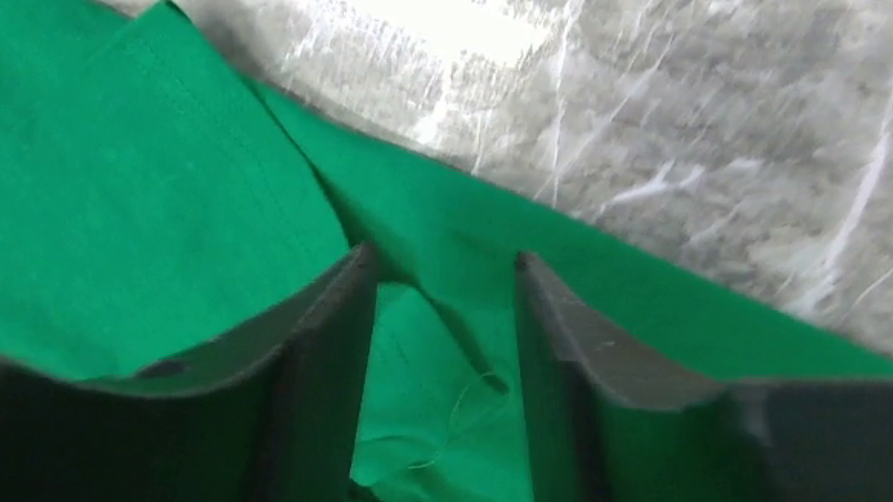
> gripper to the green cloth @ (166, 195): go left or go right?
Left, judging by the image.
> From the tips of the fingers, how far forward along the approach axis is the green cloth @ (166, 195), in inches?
Close to 1.4 inches.
